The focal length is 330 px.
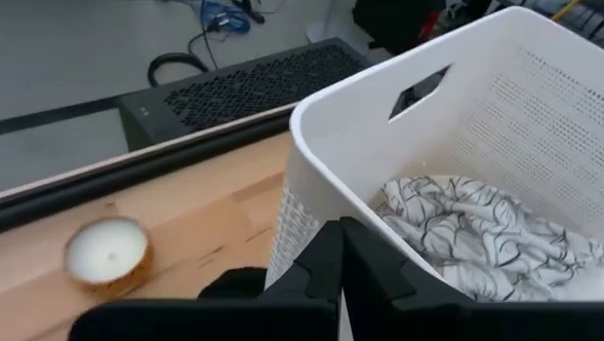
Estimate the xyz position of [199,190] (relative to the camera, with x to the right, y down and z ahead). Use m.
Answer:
(-0.111, 0.022, 0.363)

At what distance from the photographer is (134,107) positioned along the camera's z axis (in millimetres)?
604

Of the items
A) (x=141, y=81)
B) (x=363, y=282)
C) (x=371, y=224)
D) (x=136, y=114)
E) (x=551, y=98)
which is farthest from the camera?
(x=141, y=81)

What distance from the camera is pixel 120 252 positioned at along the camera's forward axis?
0.889 feet

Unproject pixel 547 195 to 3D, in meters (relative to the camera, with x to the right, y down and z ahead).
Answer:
(0.223, 0.023, 0.292)

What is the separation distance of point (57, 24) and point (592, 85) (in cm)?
209.9

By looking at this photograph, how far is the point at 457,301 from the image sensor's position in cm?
5.6

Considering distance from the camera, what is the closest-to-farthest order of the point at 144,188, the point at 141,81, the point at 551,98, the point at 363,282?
the point at 363,282
the point at 551,98
the point at 144,188
the point at 141,81

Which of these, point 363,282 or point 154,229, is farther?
point 154,229

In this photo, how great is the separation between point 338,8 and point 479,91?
238.6cm

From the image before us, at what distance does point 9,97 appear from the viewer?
1.32m

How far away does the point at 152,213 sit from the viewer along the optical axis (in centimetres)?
33.3

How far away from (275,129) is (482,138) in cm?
23.8

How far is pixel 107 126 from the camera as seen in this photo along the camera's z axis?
135.4cm

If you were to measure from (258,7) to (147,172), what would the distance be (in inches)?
84.38

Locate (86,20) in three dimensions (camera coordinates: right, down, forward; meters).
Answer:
(-1.095, -0.764, 1.725)

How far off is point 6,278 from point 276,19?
2.18 m

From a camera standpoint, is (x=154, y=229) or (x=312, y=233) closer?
(x=312, y=233)

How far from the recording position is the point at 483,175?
1.062ft

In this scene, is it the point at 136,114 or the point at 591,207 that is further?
the point at 136,114

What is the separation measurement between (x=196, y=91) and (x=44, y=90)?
1111 mm

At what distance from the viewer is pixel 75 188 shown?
0.32m

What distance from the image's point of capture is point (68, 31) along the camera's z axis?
164.2 cm
